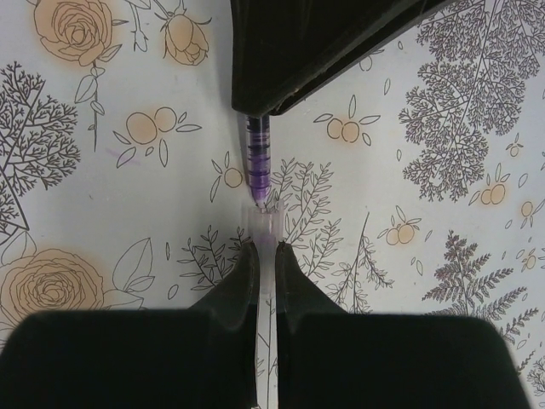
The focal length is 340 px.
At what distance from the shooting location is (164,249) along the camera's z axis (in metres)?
0.14

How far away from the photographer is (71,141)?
5.07 inches

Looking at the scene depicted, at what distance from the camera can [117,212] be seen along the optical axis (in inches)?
5.40

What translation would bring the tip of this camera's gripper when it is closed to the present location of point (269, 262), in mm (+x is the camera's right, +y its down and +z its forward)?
(0, 6, 7)

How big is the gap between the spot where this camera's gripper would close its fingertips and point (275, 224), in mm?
13

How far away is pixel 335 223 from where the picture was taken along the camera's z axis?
16.2 cm

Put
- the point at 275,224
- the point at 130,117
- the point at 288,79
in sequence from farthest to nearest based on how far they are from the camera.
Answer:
1. the point at 275,224
2. the point at 130,117
3. the point at 288,79

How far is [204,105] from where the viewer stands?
0.14m

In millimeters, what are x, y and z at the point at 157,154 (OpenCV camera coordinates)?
(-48, -22, 137)

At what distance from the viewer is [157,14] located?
0.421 ft

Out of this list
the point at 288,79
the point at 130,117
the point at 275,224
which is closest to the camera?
the point at 288,79

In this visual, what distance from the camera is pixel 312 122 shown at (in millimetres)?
150

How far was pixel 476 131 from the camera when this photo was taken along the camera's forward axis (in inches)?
6.79

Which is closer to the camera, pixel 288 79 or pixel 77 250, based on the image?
pixel 288 79

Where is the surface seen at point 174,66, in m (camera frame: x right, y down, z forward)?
(-0.039, -0.057, 0.133)

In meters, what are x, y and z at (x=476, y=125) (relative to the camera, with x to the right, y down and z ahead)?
(0.106, -0.043, 0.172)

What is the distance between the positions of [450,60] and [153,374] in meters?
0.19

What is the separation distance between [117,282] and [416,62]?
0.17m

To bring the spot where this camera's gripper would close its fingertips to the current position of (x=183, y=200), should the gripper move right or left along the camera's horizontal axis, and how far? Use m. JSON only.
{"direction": "left", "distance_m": 0.037}

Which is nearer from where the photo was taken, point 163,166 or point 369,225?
point 163,166

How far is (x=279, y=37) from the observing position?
10.2 centimetres

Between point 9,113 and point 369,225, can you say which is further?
point 369,225

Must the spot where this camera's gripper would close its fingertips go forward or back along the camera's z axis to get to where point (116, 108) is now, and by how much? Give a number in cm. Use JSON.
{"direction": "back", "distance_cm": 1.9}

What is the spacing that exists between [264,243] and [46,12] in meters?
0.12

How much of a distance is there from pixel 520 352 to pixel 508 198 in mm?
102

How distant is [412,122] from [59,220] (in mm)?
163
